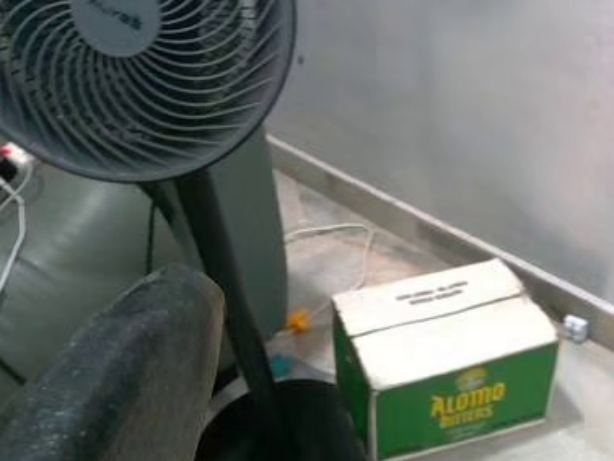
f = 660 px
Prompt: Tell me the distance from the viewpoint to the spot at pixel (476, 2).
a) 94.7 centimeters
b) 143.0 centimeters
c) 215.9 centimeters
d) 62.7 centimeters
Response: a) 94.7 centimeters

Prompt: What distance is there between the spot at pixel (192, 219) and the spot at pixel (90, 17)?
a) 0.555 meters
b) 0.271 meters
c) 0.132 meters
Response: b) 0.271 meters

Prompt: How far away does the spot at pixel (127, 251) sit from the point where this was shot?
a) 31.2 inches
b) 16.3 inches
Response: a) 31.2 inches

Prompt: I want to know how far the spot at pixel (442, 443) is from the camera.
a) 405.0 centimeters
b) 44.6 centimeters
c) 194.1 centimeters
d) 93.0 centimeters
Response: d) 93.0 centimeters

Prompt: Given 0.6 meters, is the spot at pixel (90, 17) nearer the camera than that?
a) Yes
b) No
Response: a) Yes

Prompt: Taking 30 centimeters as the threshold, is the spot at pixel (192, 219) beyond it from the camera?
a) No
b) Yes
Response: b) Yes

